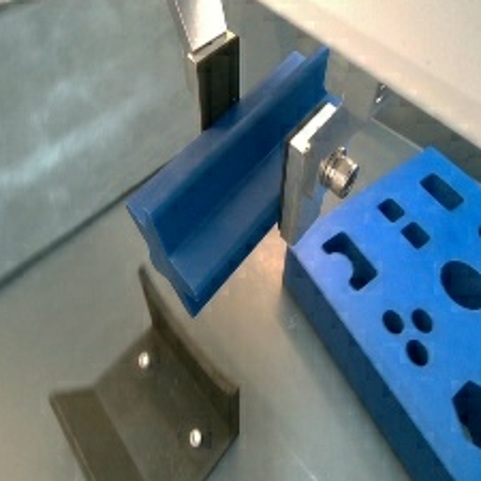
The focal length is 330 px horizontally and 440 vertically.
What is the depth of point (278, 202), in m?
0.123
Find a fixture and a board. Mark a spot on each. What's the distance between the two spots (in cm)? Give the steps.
Fixture: at (154, 409), depth ≈ 29.7 cm
Board: at (432, 313), depth ≈ 29.6 cm
Gap in the image plane ≈ 25.7 cm
Depth gap = 29.7 − 29.6 = 0.1 cm
Total distance = √(gap in the image plane² + depth gap²) = √(25.7² + 0.1²) = 25.7 cm
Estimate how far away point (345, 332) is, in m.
0.295
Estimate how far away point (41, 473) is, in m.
0.277
